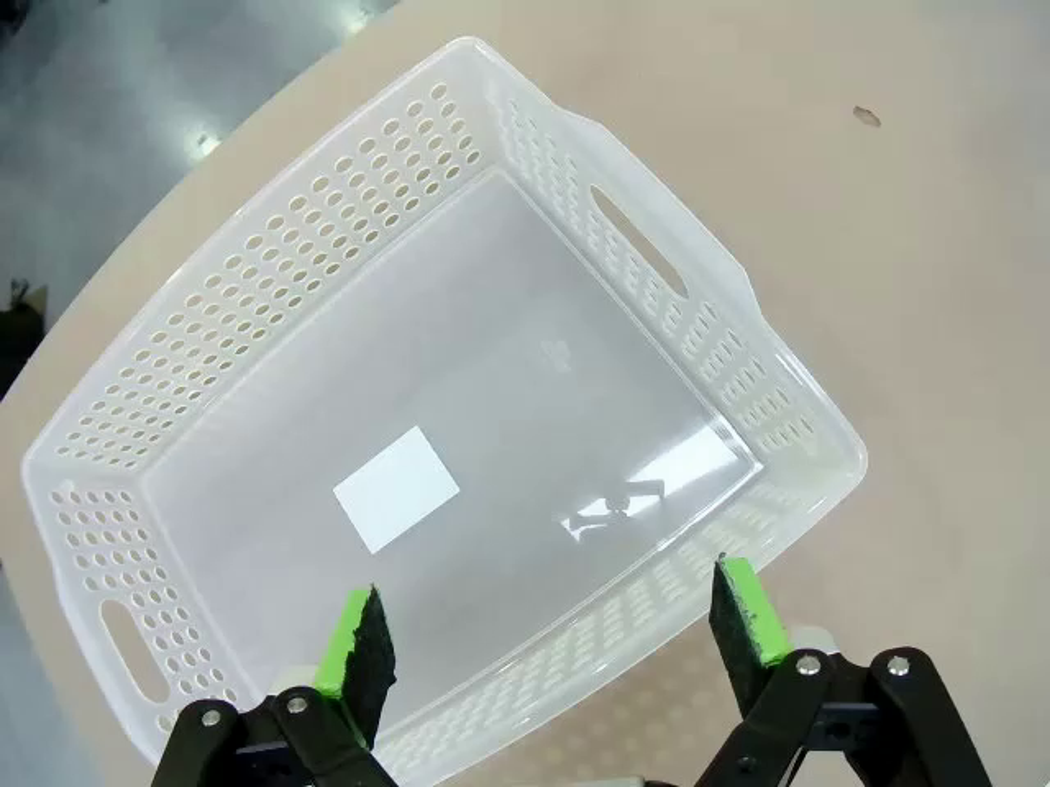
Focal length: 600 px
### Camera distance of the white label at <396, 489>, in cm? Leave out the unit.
25.3

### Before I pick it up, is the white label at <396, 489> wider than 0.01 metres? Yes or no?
Yes.

